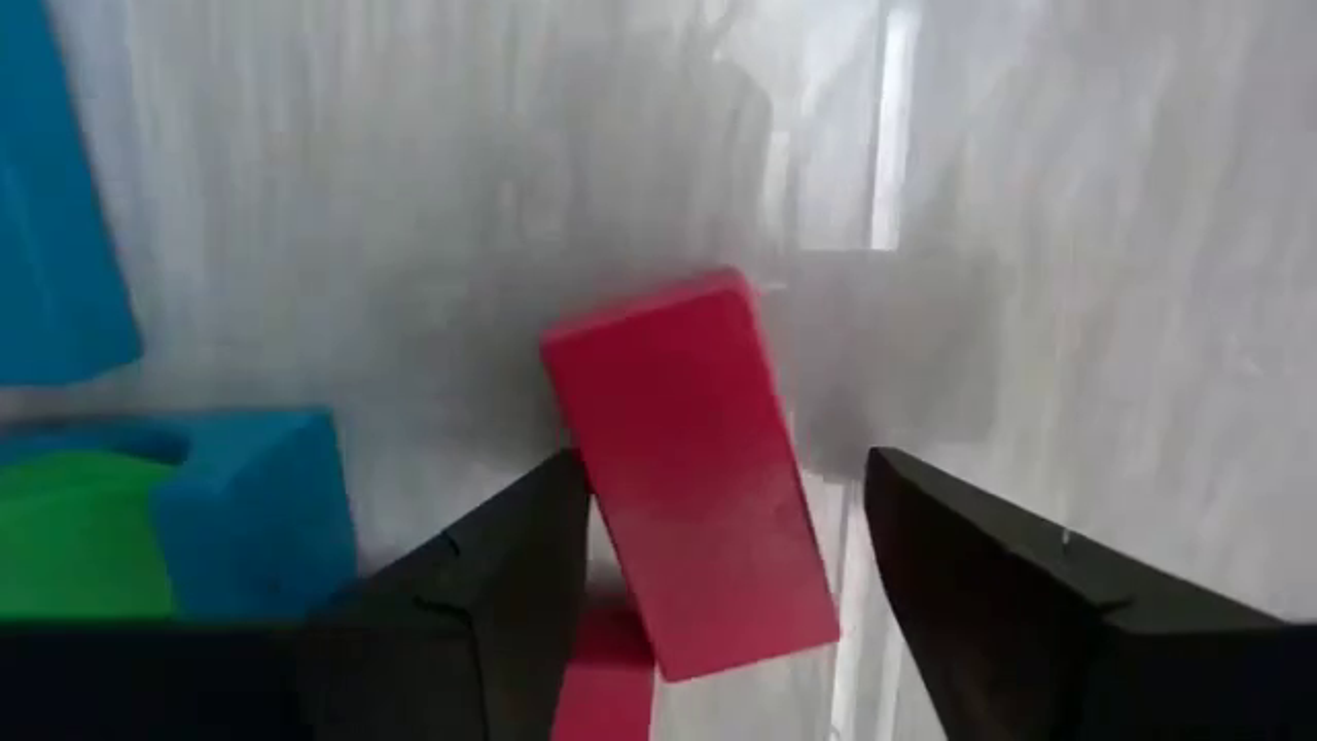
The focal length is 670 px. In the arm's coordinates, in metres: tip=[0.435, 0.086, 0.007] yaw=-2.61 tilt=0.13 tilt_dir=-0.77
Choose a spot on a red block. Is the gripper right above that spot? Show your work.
Red block: pixel (690, 474)
Where the gripper would land: (725, 485)
Offset right in the picture ≈ -0.006 m
Offset up in the picture ≈ 0.006 m
Picture right, in the arm's axes = (cos(yaw), sin(yaw)) = (cos(-2.61), sin(-2.61)) = (-0.862, -0.507)
Picture up, in the arm's axes = (-sin(yaw), cos(yaw)) = (0.507, -0.862)
Move = offset right × picture right + offset up × picture up = -0.006 × (-0.862, -0.507) + 0.006 × (0.507, -0.862) = (0.008, -0.002) m
Goal = tip + move = (0.435, 0.086) + (0.008, -0.002) = (0.443, 0.084) m
Length of the move = √(0.008² + (-0.002)²) = 0.008 m
Lined up (within 0.02 m)? 0.008 < 0.02, so yes
